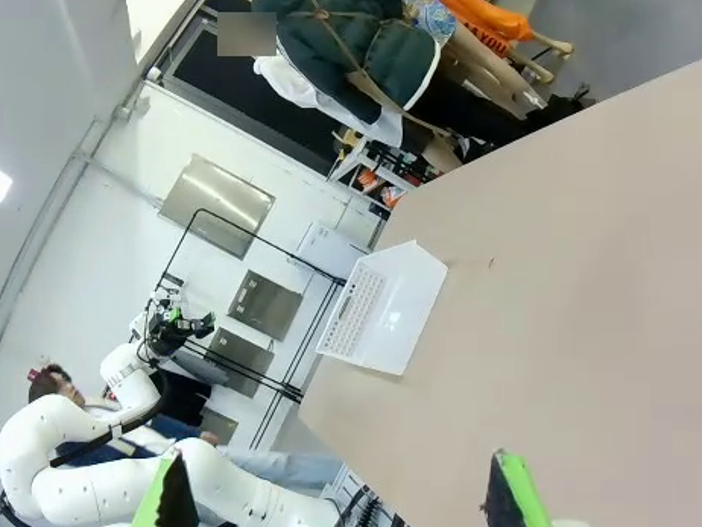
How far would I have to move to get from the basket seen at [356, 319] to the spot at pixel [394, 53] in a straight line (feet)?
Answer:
4.5
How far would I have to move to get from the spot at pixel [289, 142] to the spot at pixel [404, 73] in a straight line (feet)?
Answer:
8.7
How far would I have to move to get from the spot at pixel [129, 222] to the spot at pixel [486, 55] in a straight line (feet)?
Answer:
9.9
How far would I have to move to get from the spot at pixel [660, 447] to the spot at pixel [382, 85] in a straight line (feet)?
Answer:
6.5
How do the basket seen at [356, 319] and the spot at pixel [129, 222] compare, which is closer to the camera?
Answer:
basket seen at [356, 319]
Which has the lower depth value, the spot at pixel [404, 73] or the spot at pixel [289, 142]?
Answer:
spot at pixel [404, 73]
